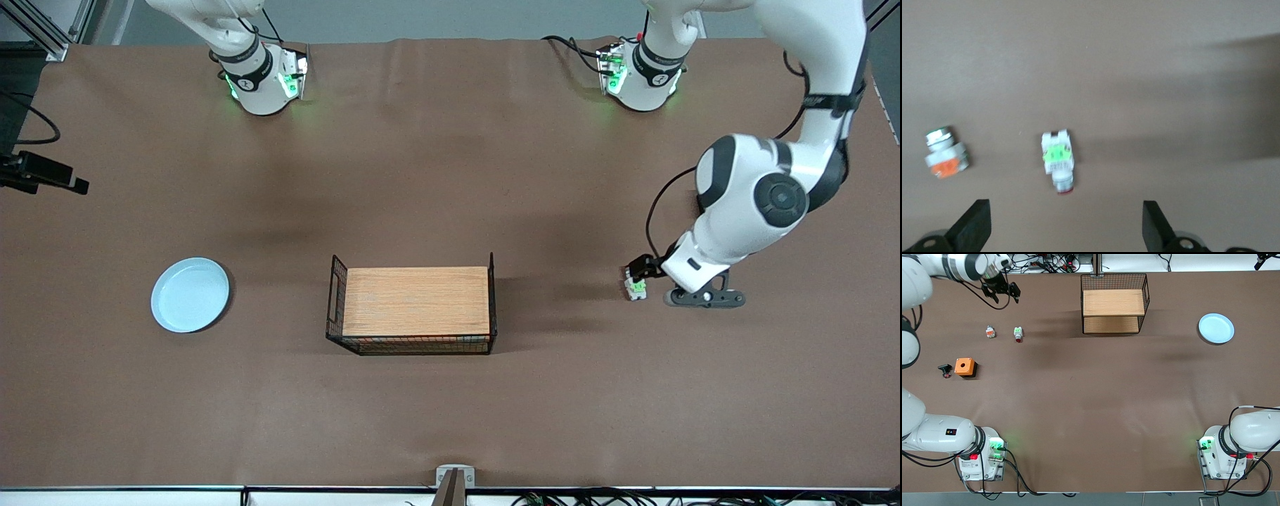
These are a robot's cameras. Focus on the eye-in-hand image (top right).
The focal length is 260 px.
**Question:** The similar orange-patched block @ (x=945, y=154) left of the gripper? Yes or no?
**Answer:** Yes.

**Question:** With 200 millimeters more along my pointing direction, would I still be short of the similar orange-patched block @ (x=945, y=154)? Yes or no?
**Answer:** No.

